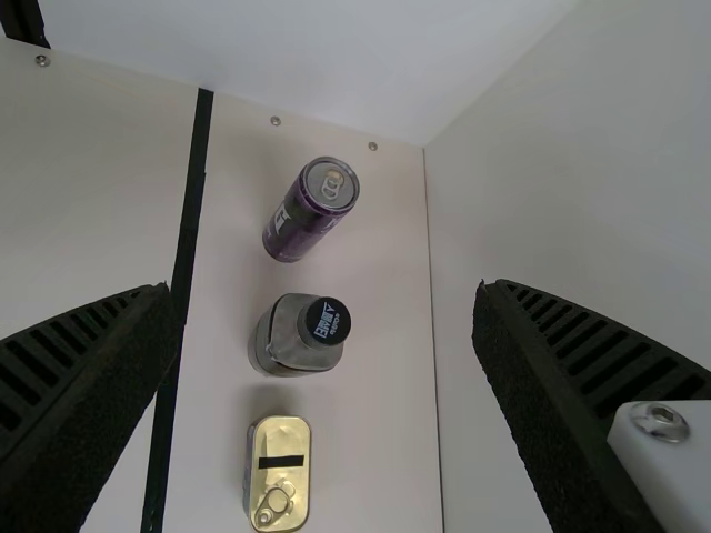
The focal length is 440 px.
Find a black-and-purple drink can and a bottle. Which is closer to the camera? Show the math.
Black-and-purple drink can: at (324, 193), depth ≈ 38.8 cm
Bottle: at (297, 338), depth ≈ 35.0 cm
Depths: 35.0 < 38.8
Closer: bottle
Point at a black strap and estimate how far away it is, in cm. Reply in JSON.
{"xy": [157, 482], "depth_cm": 39.8}
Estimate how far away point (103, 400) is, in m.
0.07
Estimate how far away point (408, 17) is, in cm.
44.6
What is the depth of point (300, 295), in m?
0.38
